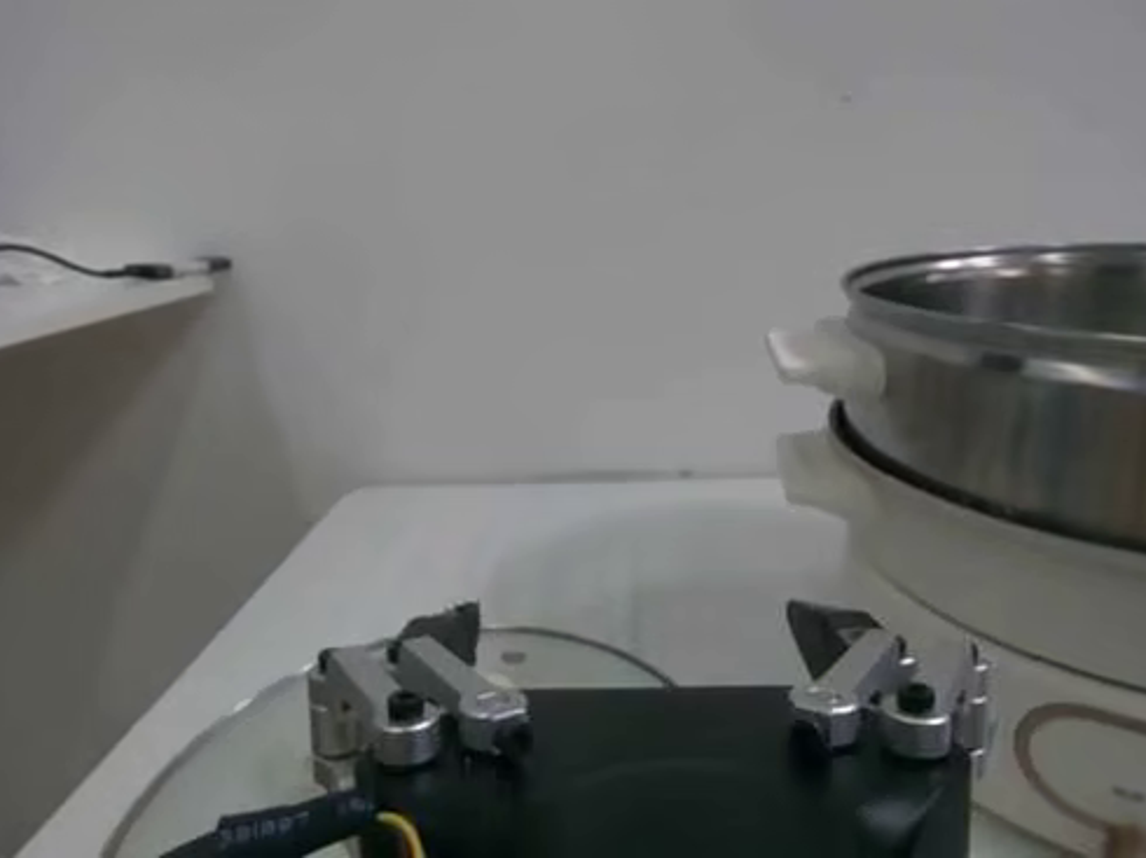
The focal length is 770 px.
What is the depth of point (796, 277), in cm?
66.3
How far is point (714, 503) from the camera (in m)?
0.67
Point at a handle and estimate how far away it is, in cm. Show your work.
Pixel: (826, 361)
Edges: (772, 358), (882, 358)
Size in the image = 882 - 772 = 110 px
True size ≈ 4.7 cm
Depth = focal length · true size / size in the image = 770 · 4.7 / 110 = 32.9 cm
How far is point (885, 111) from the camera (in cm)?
61.4
